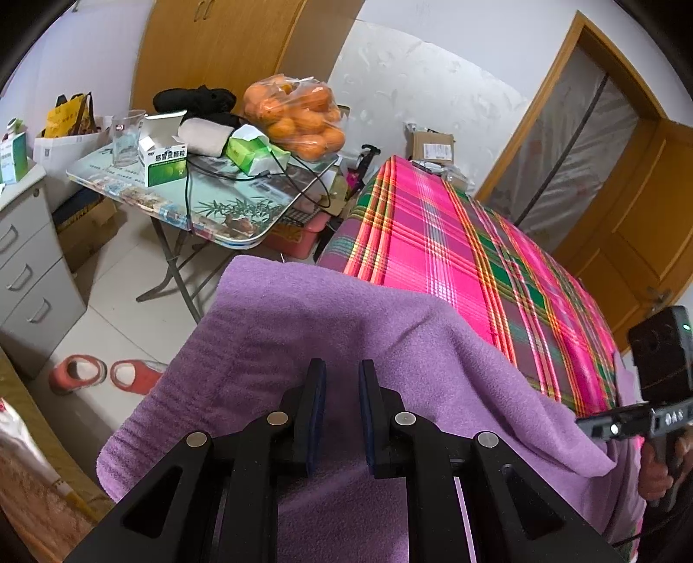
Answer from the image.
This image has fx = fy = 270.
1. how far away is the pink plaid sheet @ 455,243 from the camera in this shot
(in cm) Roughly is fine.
about 30 centimetres
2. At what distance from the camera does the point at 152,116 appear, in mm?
about 296 millimetres
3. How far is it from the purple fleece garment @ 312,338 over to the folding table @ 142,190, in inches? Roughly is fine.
about 18 inches
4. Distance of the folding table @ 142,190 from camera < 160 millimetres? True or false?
false
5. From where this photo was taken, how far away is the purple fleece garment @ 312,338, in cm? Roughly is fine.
about 13 centimetres
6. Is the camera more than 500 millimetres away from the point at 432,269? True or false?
false
